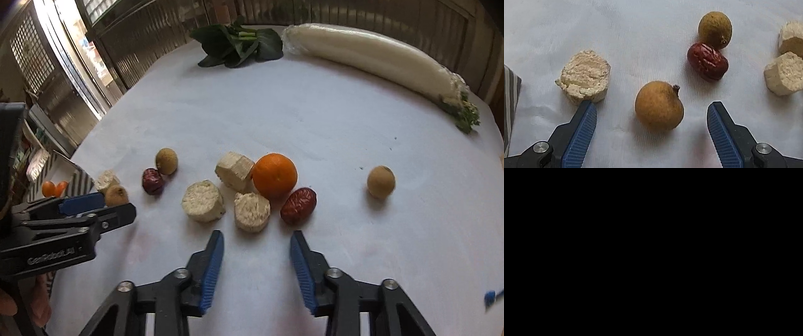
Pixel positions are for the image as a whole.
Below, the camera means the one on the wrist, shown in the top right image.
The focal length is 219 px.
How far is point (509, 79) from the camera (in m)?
0.107
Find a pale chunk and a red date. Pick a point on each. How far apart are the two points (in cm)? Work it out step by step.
Pale chunk: pixel (583, 75), depth ≈ 11.6 cm
Red date: pixel (707, 62), depth ≈ 12.7 cm
Gap across the image ≈ 7.1 cm
Depth gap = 12.7 − 11.6 = 1.1 cm
Total distance = √(gap across the image² + depth gap²) = √(7.1² + 1.1²) = 7.2 cm
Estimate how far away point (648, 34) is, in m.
0.148
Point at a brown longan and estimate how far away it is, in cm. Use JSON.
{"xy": [659, 105], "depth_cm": 10.5}
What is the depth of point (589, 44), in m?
0.140
